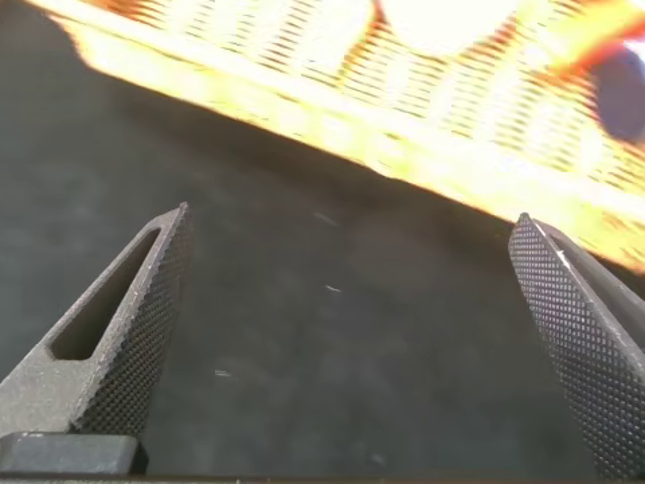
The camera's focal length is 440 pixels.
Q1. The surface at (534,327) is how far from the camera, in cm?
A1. Estimated at 23.2 centimetres.

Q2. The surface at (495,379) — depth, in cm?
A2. Estimated at 22.9 centimetres.

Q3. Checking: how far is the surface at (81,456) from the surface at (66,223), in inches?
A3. Just about 9.3 inches.

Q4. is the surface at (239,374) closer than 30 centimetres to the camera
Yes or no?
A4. yes

